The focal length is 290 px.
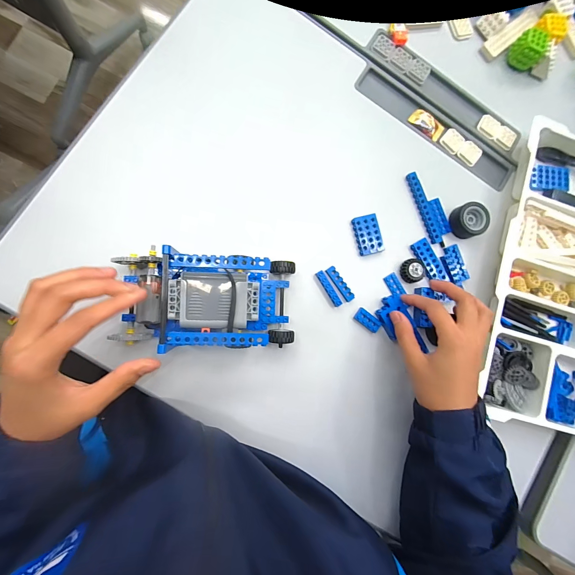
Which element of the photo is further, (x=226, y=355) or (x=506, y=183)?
(x=506, y=183)

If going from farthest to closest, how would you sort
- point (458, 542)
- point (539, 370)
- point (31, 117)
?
point (31, 117) > point (539, 370) > point (458, 542)

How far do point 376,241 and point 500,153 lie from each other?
0.225 metres

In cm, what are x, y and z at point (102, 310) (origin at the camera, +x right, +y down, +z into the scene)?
(-13.6, 1.7, 21.2)

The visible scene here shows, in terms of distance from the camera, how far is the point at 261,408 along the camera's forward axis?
33.5 cm

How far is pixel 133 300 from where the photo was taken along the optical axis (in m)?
0.223

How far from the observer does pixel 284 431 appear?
330 millimetres

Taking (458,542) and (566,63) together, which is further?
(566,63)

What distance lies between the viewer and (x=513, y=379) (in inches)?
13.86

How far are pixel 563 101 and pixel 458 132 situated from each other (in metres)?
0.177

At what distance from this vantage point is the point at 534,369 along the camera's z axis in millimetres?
360

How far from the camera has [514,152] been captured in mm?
396

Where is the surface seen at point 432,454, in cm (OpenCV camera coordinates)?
(13.6, 15.6, 27.0)

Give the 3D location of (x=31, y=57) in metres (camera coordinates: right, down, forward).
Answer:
(-0.797, -0.717, 0.896)

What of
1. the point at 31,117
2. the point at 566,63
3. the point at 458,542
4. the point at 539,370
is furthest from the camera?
the point at 31,117

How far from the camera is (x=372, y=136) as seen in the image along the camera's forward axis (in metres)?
0.376

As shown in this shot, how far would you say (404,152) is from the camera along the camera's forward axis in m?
0.375

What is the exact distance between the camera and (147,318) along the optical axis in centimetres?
27.8

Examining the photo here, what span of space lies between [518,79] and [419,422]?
48.4 centimetres

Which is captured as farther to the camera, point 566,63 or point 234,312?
point 566,63

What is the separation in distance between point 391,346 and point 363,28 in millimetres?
409

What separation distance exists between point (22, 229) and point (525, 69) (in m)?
0.667

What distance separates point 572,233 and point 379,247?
10.52 inches
